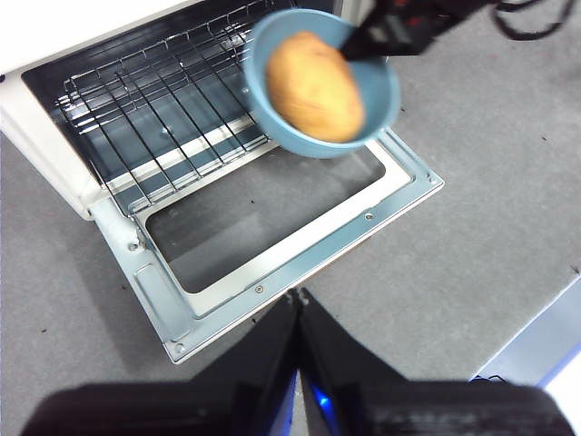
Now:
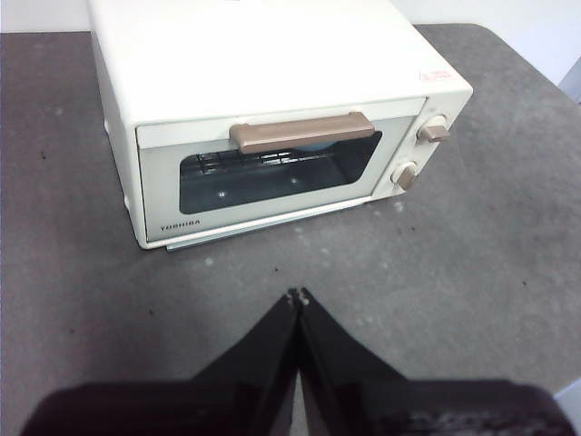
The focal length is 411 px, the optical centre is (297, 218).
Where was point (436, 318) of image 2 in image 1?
[445, 207]
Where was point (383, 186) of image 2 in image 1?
hidden
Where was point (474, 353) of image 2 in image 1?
[495, 235]
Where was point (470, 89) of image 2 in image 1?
out of view
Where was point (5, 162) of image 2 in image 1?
out of view
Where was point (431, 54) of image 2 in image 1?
out of view
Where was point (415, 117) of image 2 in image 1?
out of view
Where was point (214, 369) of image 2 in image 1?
on the gripper
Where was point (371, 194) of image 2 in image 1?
hidden
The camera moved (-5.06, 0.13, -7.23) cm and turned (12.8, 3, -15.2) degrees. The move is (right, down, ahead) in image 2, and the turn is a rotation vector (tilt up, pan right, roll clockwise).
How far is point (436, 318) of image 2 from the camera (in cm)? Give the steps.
Same point in image 1: (445, 207)
Lens distortion: small
Corrected for the turn = (445, 207) rotated by (-12.8, -3, 15.2) degrees = (411, 336)
Shift in x = 411 - 436 = -25 px
Pixels from centre = 411 - 297 = 114 px
Depth = (focal length × move right - pixels from centre × move ahead) / shift = (411 × (-5.06) - 114 × (-7.23)) / (-25) = (-2079.66 - (-824.22)) / (-25) = -1255.44 / (-25) = 50.2 cm
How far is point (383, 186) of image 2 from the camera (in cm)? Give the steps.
Same point in image 1: hidden, so can't triangulate
Depth by eye ≈ 54.6 cm
